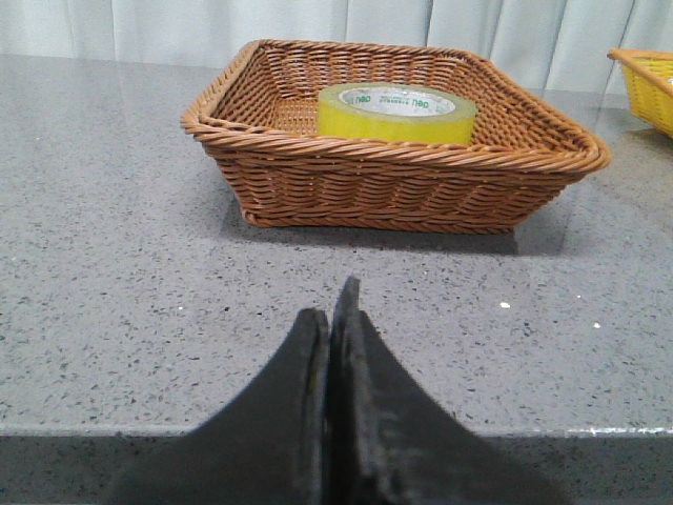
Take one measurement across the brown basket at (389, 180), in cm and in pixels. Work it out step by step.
True size ≈ 22.9 cm
Edge pixels: (185, 130), (603, 143)
Size in pixels = √((603 − 185)² + (143 − 130)²) = 418 px
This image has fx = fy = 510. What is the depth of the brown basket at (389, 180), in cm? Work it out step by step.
Depth = focal length × true size ÷ size in pixels = 510 × 22.9 ÷ 418 = 27.9 cm
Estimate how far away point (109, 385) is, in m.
0.195
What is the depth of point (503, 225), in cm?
31.9
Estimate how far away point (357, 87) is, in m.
0.391
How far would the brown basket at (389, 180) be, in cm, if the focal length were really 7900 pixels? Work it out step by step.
Depth = focal length × true size ÷ size in pixels = 7900 × 22.9 ÷ 418 = 432.8 cm
